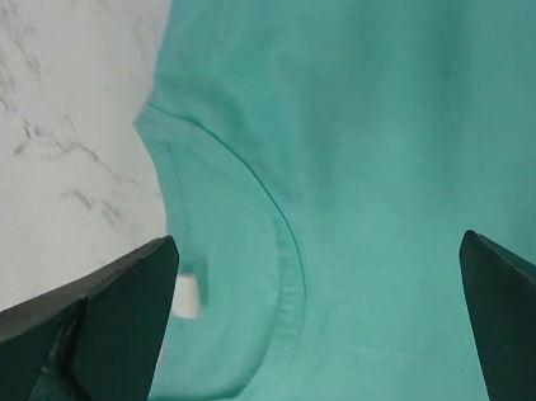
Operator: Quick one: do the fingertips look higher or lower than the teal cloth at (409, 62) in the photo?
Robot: In the photo, the fingertips appear lower than the teal cloth at (409, 62).
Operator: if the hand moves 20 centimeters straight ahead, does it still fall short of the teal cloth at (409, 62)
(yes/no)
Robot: no
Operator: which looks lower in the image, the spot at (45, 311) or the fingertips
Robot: The spot at (45, 311) is lower in the image.
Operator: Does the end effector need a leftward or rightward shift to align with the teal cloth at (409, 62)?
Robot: Looks like right.
